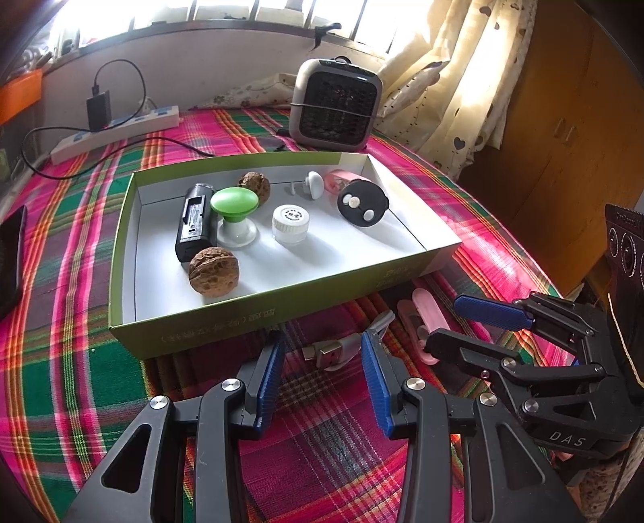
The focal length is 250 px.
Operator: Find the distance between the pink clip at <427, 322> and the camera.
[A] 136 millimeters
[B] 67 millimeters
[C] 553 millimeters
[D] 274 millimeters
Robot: A
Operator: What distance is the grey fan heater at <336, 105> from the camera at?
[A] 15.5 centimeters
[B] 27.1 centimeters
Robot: B
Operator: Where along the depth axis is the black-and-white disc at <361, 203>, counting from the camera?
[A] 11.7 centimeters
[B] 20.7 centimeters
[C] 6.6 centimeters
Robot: B
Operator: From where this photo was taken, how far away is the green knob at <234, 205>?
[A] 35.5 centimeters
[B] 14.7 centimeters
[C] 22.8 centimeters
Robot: B
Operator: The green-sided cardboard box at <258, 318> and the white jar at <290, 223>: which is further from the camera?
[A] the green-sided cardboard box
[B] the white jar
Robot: B
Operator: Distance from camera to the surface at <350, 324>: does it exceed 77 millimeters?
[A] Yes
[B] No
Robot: A
